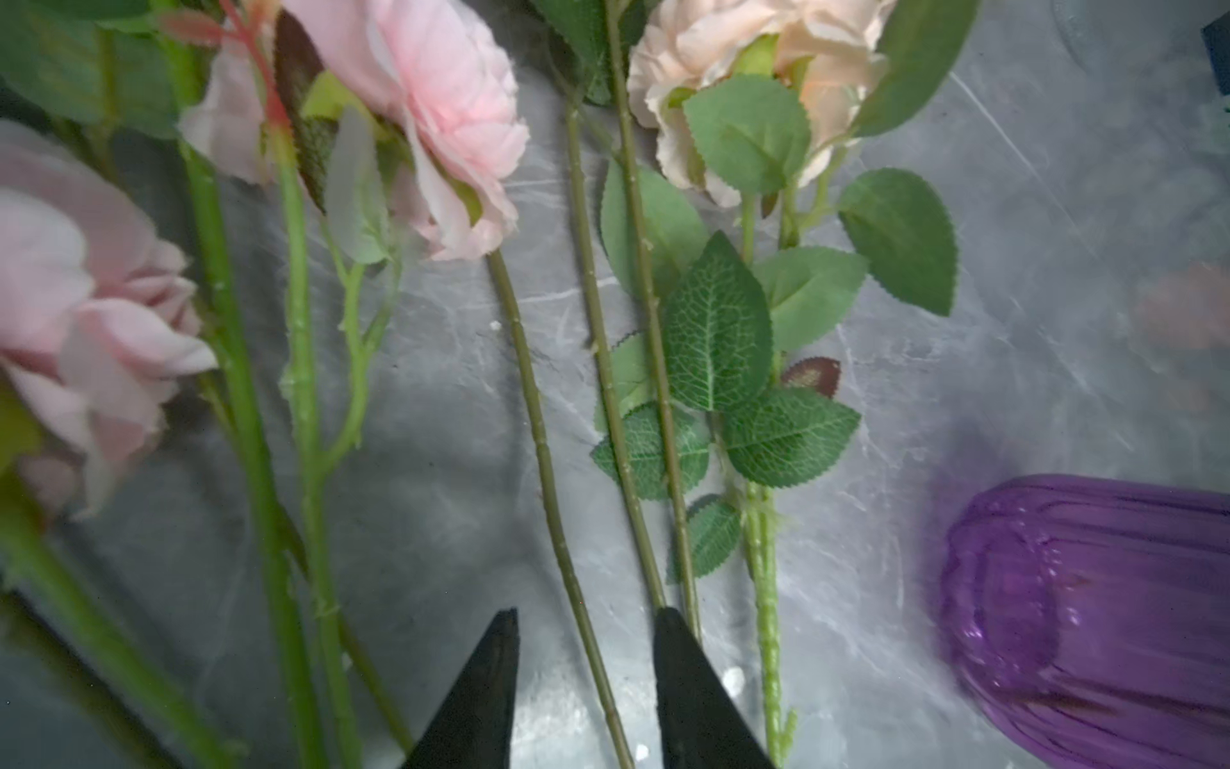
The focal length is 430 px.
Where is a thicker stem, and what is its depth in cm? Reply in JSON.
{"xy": [570, 110], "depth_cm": 15.4}
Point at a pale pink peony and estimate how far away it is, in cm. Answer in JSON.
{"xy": [100, 324], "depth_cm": 7.0}
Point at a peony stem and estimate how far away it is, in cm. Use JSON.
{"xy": [493, 257], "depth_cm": 13.6}
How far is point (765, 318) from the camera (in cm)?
13.0
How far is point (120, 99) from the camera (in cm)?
9.2
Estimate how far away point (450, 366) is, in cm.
13.0
